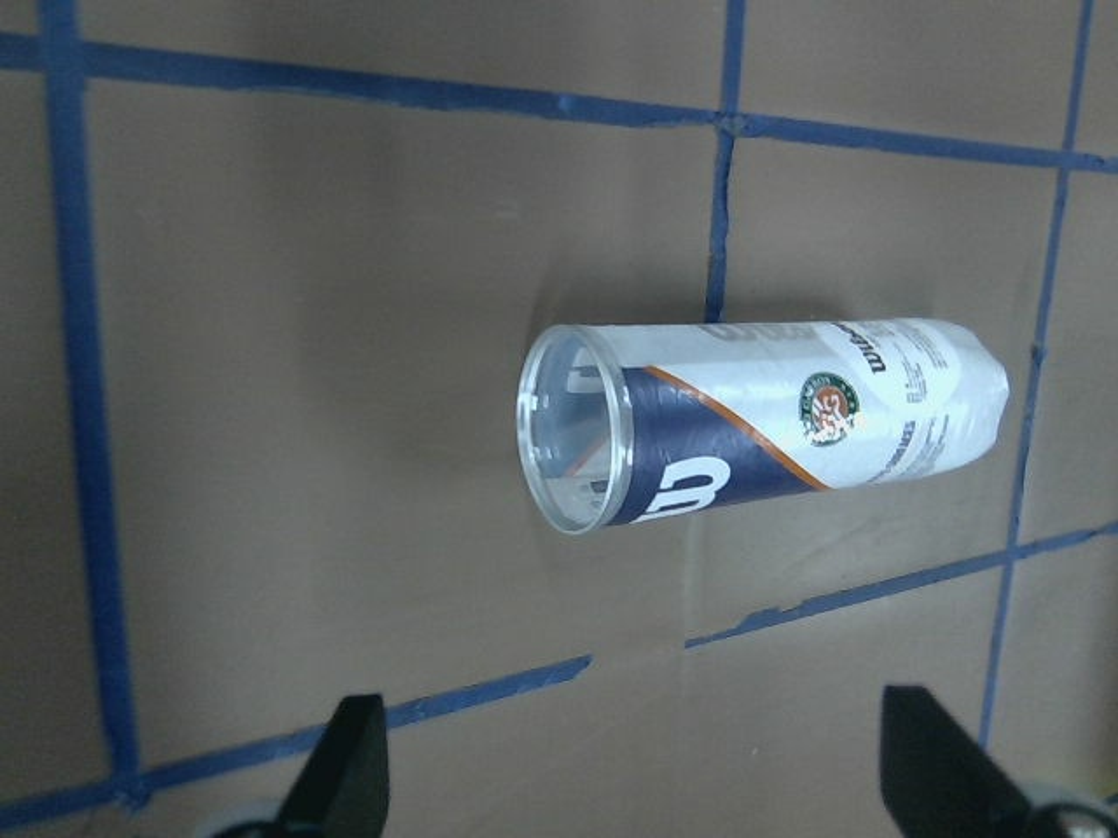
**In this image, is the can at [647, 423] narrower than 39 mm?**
No

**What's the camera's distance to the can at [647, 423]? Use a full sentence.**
Along the camera's viewing axis, the can at [647, 423] is 266 mm out.

